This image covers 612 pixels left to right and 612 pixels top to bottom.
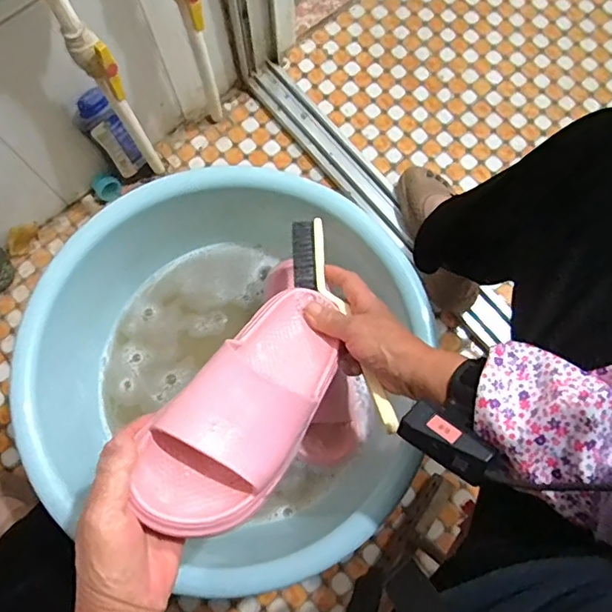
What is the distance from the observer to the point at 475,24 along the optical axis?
0.967 metres

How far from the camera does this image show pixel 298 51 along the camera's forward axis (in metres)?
0.967

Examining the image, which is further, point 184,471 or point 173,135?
point 173,135

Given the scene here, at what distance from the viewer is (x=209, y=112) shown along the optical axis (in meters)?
0.933

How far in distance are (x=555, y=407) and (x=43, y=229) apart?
839mm

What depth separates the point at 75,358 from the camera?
74.7cm

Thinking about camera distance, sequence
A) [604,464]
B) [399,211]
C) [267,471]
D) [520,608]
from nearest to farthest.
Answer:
[520,608] < [604,464] < [267,471] < [399,211]

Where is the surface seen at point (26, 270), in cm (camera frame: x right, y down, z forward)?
(-47.1, -5.9, 90.0)

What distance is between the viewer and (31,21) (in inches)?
24.00

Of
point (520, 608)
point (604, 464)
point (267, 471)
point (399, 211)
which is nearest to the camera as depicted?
point (520, 608)

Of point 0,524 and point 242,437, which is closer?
point 242,437

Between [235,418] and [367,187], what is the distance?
0.586 m

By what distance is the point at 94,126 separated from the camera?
75.8cm

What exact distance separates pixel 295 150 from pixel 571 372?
0.671 m

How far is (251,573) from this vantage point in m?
0.509

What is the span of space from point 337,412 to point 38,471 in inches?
12.62

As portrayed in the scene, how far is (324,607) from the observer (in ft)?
2.476

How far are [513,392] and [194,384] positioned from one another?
23.4 cm

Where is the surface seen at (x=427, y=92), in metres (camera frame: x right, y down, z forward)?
(0.215, -0.379, 0.950)

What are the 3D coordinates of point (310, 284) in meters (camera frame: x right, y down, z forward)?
(0.005, -0.021, 0.537)

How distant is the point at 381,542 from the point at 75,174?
73.8 centimetres

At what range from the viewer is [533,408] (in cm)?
37.1

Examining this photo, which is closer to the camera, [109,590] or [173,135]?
[109,590]
